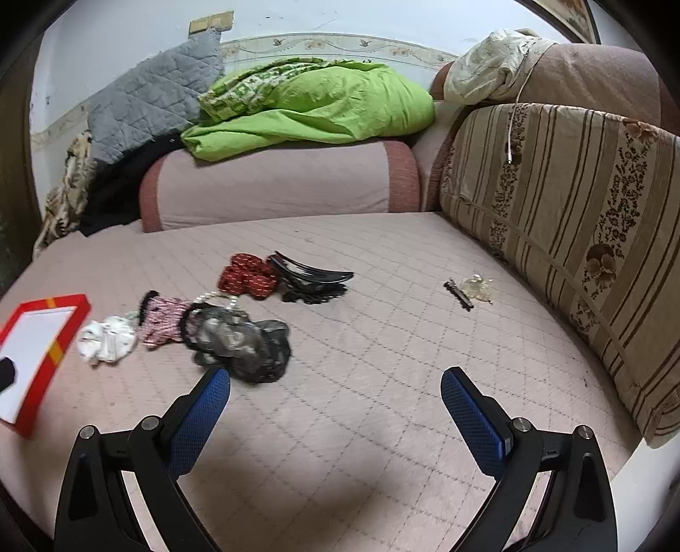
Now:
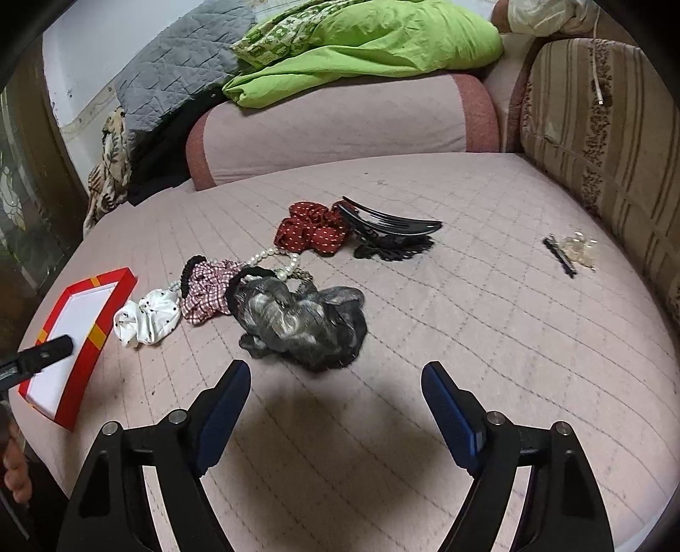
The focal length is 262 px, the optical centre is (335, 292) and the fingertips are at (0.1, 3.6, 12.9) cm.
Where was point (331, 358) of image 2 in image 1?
[264, 368]
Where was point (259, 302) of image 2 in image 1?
[212, 324]
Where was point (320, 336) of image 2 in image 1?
[258, 348]
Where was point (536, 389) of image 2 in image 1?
[433, 392]
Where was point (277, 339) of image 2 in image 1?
[225, 351]
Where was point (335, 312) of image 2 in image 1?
[267, 337]
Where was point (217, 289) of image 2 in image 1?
[171, 319]
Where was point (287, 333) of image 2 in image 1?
[234, 344]
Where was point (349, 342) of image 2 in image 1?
[278, 359]
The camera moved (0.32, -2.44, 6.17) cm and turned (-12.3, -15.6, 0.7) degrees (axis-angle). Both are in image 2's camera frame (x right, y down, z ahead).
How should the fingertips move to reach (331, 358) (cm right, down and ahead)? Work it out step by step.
Same point in image 1: (264, 368)
Lens distortion: too large to triangulate
Estimated depth: about 15.8 cm
Right of the camera = (x - centre x) * depth / focal length = (331 - 335) * 15.8 / 262 = -0.2 cm
Down from the camera = (y - centre y) * depth / focal length = (358 - 292) * 15.8 / 262 = 4.0 cm
Offset = (right, down, depth) - fingertips = (-0.2, 4.0, 15.8) - (0.1, 3.6, 12.9) = (-0.3, 0.4, 2.9) cm
Between the fingers? no
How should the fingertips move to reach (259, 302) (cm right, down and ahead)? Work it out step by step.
Same point in image 1: (212, 324)
Lens distortion: too large to triangulate
Estimated depth: about 15.8 cm
Right of the camera = (x - centre x) * depth / focal length = (259 - 335) * 15.8 / 262 = -4.6 cm
Down from the camera = (y - centre y) * depth / focal length = (302 - 292) * 15.8 / 262 = 0.6 cm
Offset = (right, down, depth) - fingertips = (-4.6, 0.6, 15.8) - (0.1, 3.6, 12.9) = (-4.7, -3.0, 2.9) cm
Between the fingers? no
